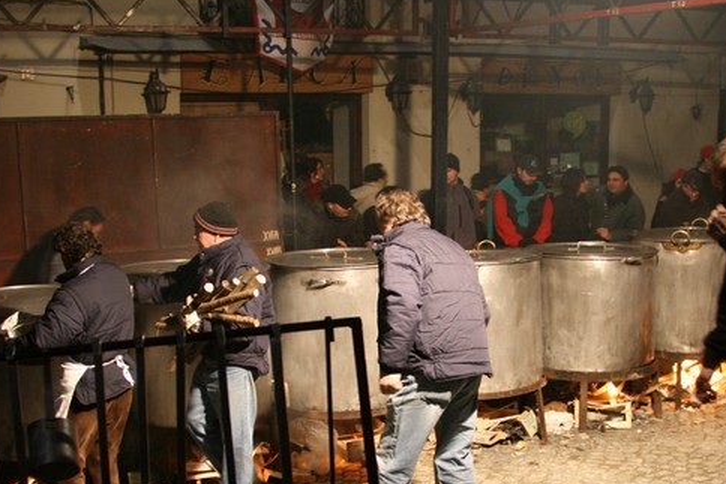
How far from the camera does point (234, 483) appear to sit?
360cm

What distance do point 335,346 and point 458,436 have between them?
195cm

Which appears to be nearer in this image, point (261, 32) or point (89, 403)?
point (89, 403)

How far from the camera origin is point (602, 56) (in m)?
15.9

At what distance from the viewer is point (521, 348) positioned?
7572 mm

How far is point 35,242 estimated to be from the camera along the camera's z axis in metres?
9.44

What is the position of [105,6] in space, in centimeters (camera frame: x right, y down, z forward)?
(-344, -315, 1378)

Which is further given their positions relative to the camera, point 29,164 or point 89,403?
point 29,164

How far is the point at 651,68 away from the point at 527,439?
38.0 feet

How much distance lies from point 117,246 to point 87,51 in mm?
5132

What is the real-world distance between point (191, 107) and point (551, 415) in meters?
8.55

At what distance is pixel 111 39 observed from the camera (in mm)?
13475

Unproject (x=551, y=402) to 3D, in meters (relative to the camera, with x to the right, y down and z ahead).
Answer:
(1.62, 1.38, 8.47)

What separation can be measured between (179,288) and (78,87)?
27.2ft

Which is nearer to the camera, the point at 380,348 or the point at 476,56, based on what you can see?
the point at 380,348

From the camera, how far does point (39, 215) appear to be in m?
9.45

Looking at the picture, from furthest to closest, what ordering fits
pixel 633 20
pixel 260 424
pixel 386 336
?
1. pixel 633 20
2. pixel 260 424
3. pixel 386 336

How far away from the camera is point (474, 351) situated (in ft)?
17.2

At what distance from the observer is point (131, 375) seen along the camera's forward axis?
19.7 ft

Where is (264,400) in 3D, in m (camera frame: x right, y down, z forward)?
(-0.70, 1.13, 7.10)

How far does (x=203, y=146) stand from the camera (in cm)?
986

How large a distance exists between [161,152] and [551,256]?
13.0 feet

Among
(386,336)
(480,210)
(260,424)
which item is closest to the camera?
(386,336)
